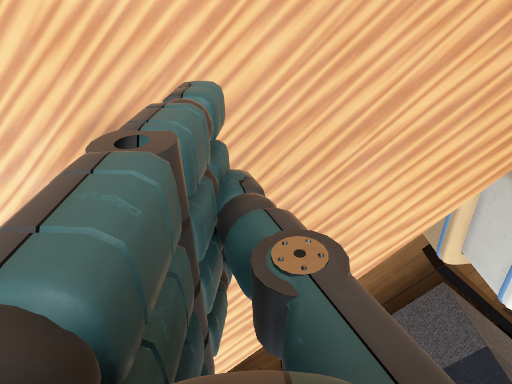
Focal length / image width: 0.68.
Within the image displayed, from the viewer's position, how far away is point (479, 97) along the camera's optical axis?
341 millimetres

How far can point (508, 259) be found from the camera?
70.7 cm

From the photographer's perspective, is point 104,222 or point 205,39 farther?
point 205,39

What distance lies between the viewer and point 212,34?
0.296 m

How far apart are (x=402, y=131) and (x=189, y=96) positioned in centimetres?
27.8

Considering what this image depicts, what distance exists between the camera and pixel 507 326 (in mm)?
1559

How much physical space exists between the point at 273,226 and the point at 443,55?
0.284 meters

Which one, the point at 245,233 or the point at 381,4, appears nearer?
the point at 245,233

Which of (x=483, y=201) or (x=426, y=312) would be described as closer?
(x=483, y=201)

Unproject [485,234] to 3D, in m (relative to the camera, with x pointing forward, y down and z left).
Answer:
(0.771, 0.093, -0.502)

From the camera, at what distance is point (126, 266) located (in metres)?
0.062

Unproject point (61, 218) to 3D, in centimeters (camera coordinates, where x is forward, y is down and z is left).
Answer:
(6.3, 0.5, 3.5)

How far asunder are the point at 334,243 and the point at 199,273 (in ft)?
0.161

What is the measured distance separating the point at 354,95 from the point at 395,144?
2.86 inches

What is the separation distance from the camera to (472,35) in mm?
309

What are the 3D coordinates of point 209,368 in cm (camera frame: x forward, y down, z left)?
(14.5, 7.3, 1.9)

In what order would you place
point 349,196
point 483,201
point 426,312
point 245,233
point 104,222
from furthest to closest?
point 426,312, point 483,201, point 349,196, point 245,233, point 104,222

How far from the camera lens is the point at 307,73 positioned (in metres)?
0.319

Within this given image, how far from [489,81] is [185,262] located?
14.02 inches

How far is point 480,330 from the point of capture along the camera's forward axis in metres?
1.168

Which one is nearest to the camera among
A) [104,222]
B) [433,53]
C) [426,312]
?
[104,222]

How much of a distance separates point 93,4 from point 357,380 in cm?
31.6

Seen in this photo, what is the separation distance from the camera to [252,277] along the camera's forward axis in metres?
0.111
